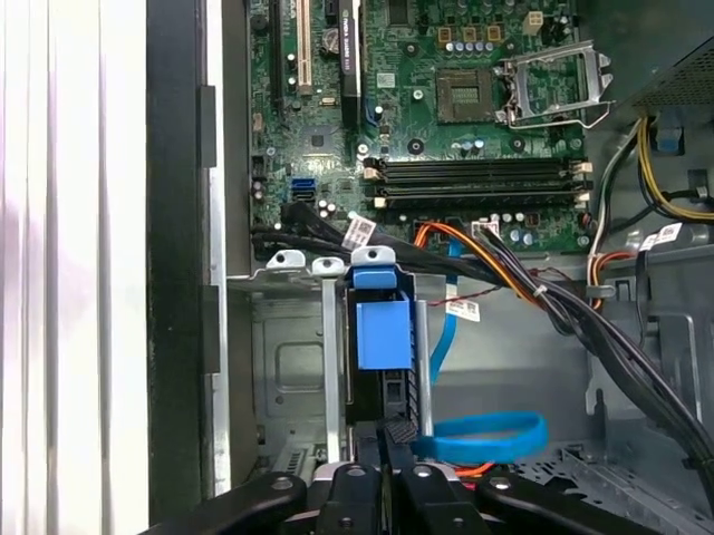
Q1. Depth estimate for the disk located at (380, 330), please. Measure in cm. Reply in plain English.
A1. The z-distance from the camera to the disk located at (380, 330) is 17.1 centimeters.

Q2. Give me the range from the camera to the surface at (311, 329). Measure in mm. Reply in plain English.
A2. The range from the camera to the surface at (311, 329) is 326 millimeters.

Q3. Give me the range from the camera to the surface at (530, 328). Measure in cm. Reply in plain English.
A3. From the viewpoint of this photo, the surface at (530, 328) is 33.2 centimeters away.

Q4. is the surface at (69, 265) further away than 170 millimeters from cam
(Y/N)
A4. Y

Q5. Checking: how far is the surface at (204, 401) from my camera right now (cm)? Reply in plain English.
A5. The range from the camera to the surface at (204, 401) is 15.5 centimeters.

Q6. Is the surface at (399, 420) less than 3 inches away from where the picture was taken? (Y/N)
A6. N

